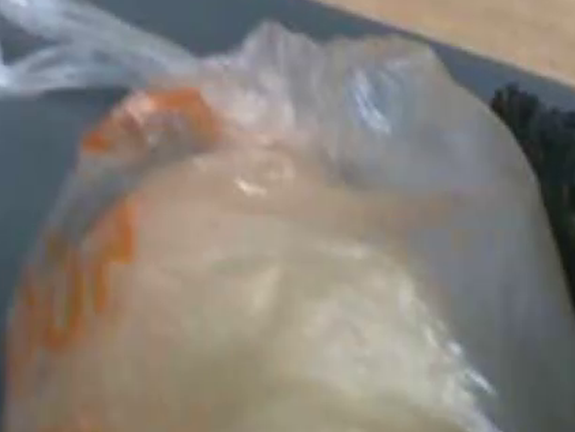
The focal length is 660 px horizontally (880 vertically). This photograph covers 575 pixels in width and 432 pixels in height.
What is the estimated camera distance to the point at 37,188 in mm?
157

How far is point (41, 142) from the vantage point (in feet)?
0.535

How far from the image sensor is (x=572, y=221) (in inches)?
4.47

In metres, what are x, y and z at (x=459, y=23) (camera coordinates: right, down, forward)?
(0.046, -0.040, 0.188)

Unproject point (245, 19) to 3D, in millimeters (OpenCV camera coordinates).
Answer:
(-12, -41, 184)

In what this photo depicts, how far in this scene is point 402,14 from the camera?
0.189m

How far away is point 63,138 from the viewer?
0.164 meters

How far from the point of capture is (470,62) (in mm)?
178

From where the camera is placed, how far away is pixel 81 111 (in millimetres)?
168

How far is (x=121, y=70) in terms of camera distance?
169mm

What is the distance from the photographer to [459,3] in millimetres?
192
